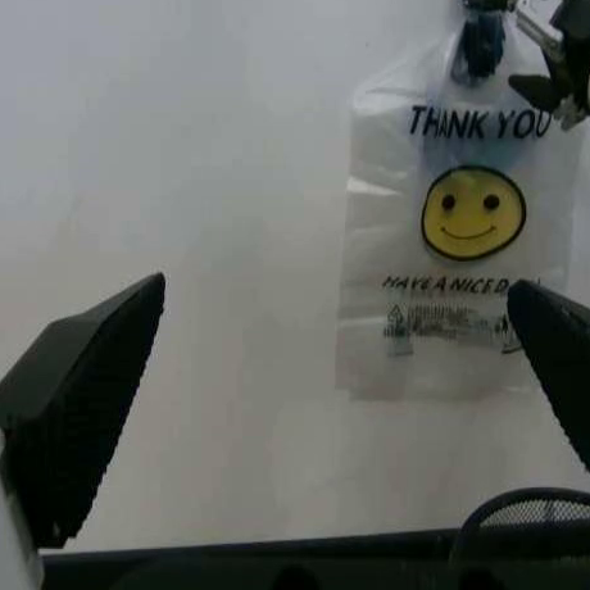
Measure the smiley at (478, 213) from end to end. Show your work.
True size: about 12.6 cm
Edge pixels: (423, 213), (525, 213)
Apparent size = 525 - 423 = 102 px
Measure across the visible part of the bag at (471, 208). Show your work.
True size: about 27.9 cm
Edge pixels: (348, 200), (571, 215)
Apparent size = sqrt((571 - 348)^2 + (215 - 200)^2) = 224 px
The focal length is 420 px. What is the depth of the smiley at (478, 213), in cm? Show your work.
Depth = focal length * true size / apparent size = 420 * 12.6 / 102 = 51.9 cm
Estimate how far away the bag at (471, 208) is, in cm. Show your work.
Depth = focal length * true size / apparent size = 420 * 27.9 / 224 = 52.3 cm
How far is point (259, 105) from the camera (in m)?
0.464
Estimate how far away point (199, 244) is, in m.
0.492
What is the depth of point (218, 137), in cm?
46.8
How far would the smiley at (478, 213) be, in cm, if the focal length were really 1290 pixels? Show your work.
Depth = focal length * true size / apparent size = 1290 * 12.6 / 102 = 159.4 cm
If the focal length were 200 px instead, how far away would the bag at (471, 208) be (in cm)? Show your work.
Depth = focal length * true size / apparent size = 200 * 27.9 / 224 = 24.9 cm
